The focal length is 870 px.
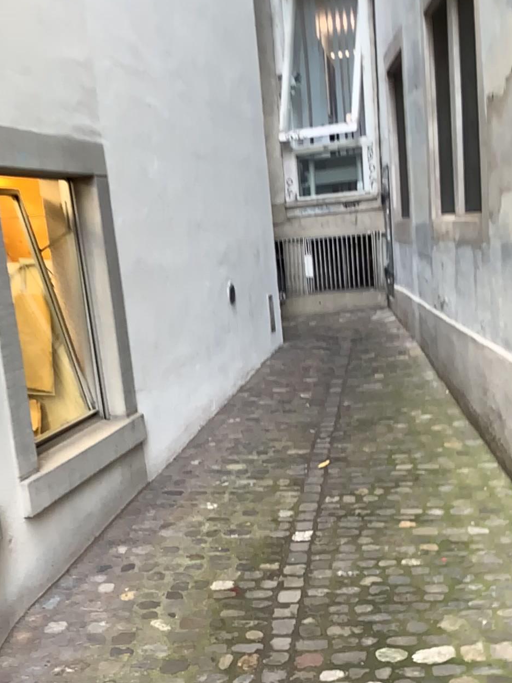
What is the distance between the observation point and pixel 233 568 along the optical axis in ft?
11.3

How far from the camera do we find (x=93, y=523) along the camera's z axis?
12.6 ft

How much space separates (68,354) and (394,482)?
5.55 ft

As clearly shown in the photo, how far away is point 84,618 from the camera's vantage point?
315 centimetres

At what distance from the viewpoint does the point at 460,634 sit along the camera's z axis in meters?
2.81

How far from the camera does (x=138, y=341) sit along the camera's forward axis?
455cm

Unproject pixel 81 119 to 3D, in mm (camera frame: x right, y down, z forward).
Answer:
(-789, -998, 4020)

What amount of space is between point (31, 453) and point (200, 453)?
1492mm

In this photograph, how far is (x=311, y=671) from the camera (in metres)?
2.71

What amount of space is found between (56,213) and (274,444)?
67.4 inches

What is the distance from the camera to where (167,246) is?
16.3 feet

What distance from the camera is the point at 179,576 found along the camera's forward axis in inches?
134

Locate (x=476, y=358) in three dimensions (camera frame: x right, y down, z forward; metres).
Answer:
(1.16, 0.09, 4.59)

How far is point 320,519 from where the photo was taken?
3839 millimetres

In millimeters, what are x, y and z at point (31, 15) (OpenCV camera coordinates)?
(-908, -1310, 3633)
